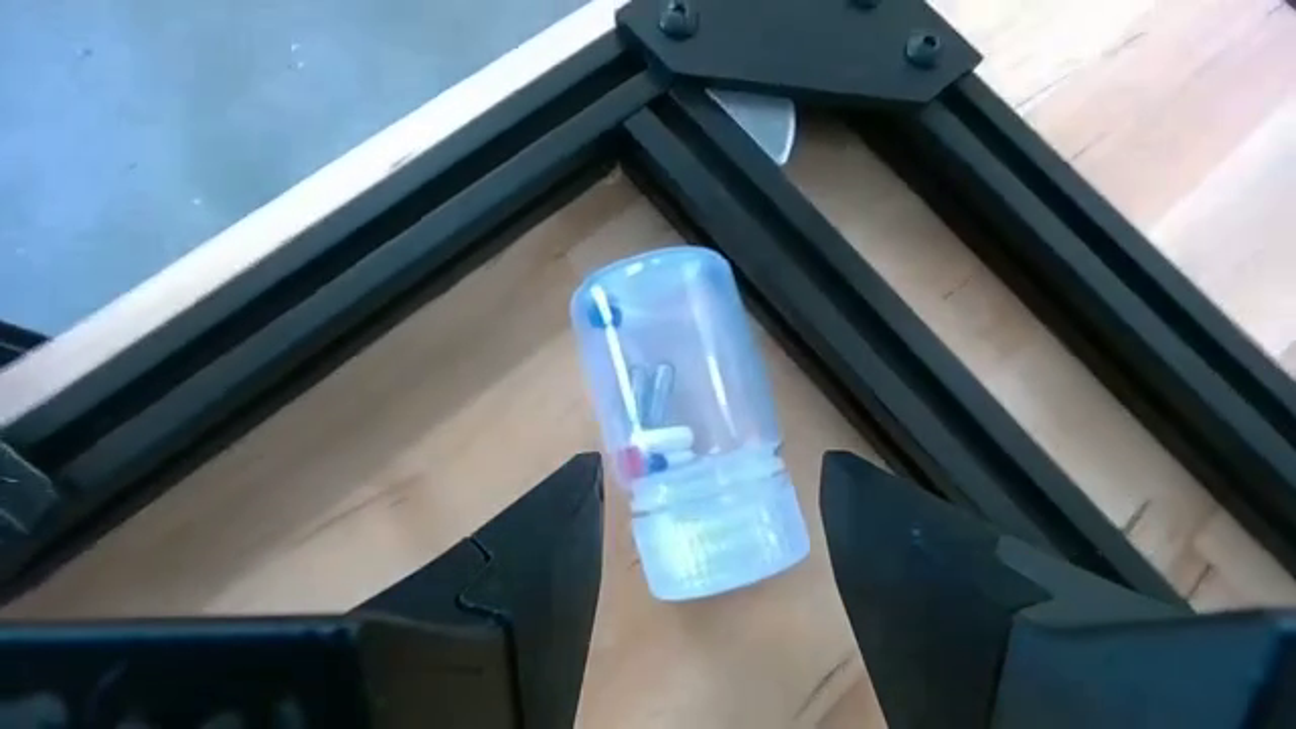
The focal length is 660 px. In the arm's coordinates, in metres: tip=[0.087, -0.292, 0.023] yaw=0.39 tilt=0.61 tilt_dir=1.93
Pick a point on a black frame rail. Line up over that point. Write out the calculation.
Black frame rail: pixel (618, 110)
Spot straight below the gripper: (718, 481)
Gap right in the picture: about -0.019 m
Gap up in the picture: about 0.082 m
Picture right, in the arm's axes = (cos(yaw), sin(yaw)) = (cos(0.39), sin(0.39)) = (0.925, 0.380)
Picture up, in the arm's axes = (-sin(yaw), cos(yaw)) = (-0.380, 0.925)
Move = gap right * picture right + gap up * picture up = -0.019 * (0.925, 0.380) + 0.082 * (-0.380, 0.925) = (-0.049, 0.069) m
New position = tip + move = (0.087, -0.292) + (-0.049, 0.069) = (0.038, -0.223) m
Length of the move = sqrt((-0.049)^2 + 0.069^2) = 0.085 m
Lined up already (within 0.02 m)? 0.085 >= 0.02, so no
